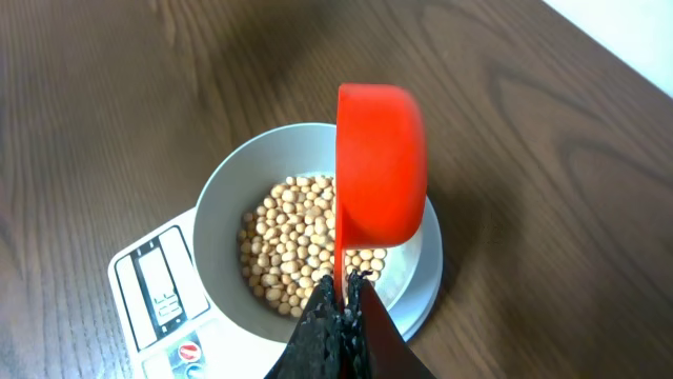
[request] Give me the range from the camera to the spot at pixel (257, 219). In inches, please.
[reply] 8.5 inches
[request] camera to the spot at pixel (530, 146) distance pls
In inches, please.
[reply] 11.0 inches
[request] Tell me the distance from the viewpoint to the spot at pixel (609, 164). In inches, please.
[reply] 10.6 inches
[request] Compare the depth of the spot at pixel (212, 53) and the spot at pixel (88, 177); which is closer to the camera?
[reply] the spot at pixel (88, 177)
